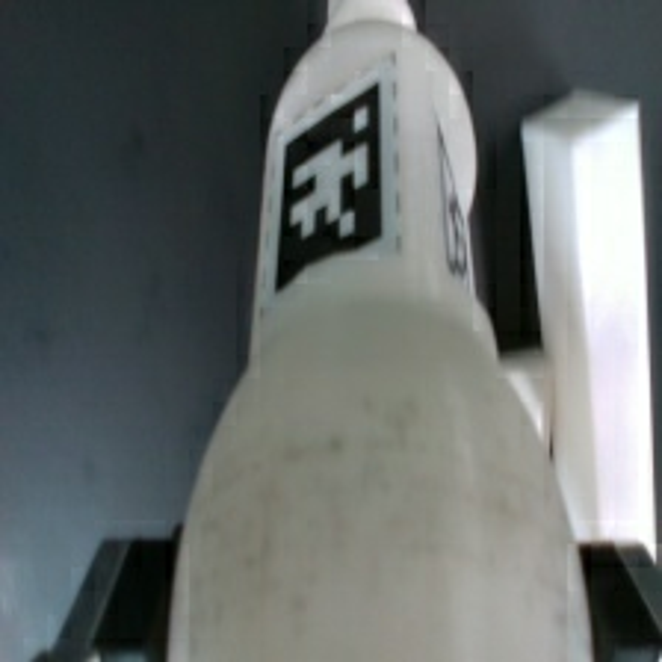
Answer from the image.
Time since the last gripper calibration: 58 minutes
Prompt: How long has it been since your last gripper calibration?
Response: It has been 58 minutes since the last gripper calibration.

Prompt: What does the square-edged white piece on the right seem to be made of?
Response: It looks like smooth white plastic, though it could be painted material.

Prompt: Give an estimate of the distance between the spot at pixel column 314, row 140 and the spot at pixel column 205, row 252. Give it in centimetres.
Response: 7.0 cm

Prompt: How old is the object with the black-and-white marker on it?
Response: I can't tell its age from the photo.

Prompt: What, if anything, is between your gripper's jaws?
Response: A rounded, pale white object is between the dark jaws.

